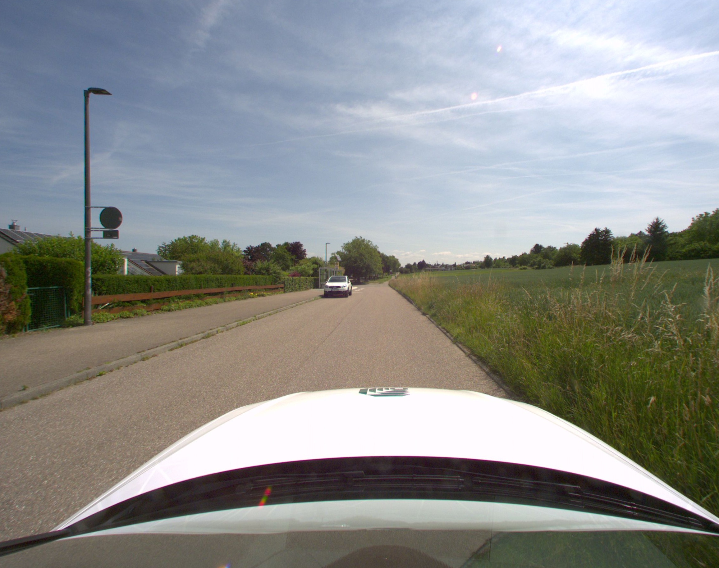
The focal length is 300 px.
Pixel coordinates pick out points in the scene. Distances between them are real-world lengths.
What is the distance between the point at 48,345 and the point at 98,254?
6356 millimetres

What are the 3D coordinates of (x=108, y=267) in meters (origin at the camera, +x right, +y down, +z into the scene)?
(-8.80, -0.58, 11.28)

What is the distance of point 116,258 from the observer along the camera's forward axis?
460 inches

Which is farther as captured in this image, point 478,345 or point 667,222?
point 667,222

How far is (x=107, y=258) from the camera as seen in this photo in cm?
1118

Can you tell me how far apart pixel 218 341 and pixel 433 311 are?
259 inches

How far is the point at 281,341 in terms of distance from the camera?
7.23m

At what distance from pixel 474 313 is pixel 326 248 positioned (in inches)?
1427

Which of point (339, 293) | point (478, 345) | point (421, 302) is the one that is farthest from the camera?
point (339, 293)

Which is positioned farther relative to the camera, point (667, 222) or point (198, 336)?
point (667, 222)

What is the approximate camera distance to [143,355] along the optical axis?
5886 mm

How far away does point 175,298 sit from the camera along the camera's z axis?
12337 mm

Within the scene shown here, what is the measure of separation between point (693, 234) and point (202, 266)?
346ft

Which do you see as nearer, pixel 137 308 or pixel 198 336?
pixel 198 336

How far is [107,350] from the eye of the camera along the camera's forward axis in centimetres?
613

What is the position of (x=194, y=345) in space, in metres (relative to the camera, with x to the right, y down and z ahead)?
(-3.63, 1.34, 7.01)

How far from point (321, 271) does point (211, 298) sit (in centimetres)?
2763

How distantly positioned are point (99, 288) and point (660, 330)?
12287 mm

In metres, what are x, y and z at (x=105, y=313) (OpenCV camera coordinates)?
(-7.25, 0.82, 9.22)

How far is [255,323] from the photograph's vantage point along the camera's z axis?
1007 centimetres

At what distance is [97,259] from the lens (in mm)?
11008

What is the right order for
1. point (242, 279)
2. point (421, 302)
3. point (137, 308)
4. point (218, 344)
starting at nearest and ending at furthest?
point (218, 344) < point (137, 308) < point (421, 302) < point (242, 279)

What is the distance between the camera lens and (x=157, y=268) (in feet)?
147
